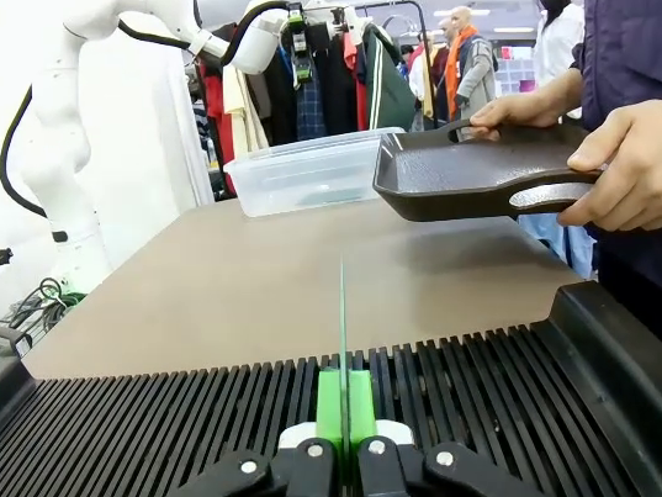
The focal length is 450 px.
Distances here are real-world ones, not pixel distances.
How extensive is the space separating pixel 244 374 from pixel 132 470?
0.101 metres

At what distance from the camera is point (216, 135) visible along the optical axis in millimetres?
2146

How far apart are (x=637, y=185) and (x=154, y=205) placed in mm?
2024

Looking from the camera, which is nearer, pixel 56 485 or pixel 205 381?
pixel 56 485

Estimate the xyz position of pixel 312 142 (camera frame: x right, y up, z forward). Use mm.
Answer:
(-39, 222, 912)

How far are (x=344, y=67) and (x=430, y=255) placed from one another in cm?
155.6

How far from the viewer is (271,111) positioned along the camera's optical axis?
6.350 feet

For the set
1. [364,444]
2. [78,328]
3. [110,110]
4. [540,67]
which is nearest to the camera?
[364,444]

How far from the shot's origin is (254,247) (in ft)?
2.074

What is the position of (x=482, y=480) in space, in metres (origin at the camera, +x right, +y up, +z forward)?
(0.038, -0.057, 0.095)

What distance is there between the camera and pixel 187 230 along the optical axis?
2.640ft

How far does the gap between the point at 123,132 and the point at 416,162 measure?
67.65 inches

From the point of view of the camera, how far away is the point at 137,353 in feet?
1.253

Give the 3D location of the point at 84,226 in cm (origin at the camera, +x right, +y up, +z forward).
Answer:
(-54.8, 5.5, 88.3)

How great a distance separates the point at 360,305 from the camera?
400mm

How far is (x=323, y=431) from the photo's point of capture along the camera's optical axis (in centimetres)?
13.0

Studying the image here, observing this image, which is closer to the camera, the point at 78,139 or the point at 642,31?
the point at 642,31

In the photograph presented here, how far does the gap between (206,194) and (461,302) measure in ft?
7.057

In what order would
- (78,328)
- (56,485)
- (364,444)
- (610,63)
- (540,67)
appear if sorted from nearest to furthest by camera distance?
1. (364,444)
2. (56,485)
3. (610,63)
4. (78,328)
5. (540,67)

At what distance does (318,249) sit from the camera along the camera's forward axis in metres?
0.568

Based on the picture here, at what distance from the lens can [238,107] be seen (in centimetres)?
191.5

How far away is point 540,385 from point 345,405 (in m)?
0.138

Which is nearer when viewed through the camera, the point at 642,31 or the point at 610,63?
the point at 642,31
